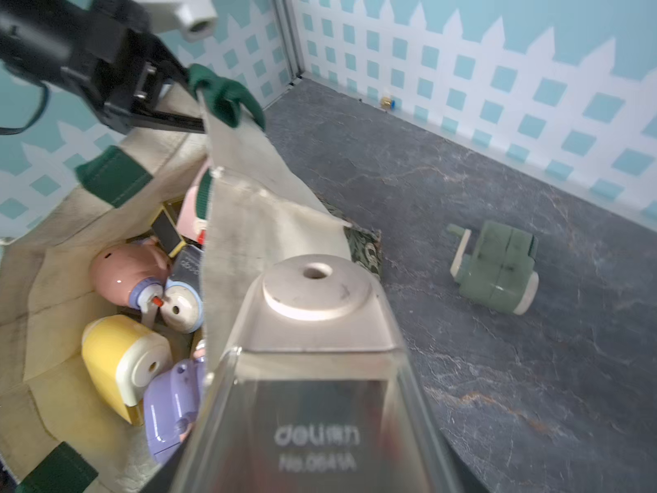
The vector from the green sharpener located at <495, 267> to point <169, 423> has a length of 0.343 m.
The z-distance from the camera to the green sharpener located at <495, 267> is 0.309 m.
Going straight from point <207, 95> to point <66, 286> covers 0.206 m.
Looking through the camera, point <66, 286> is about 0.239 m away.
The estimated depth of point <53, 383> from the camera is 0.231 m.
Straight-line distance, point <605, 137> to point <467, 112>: 0.182 m.
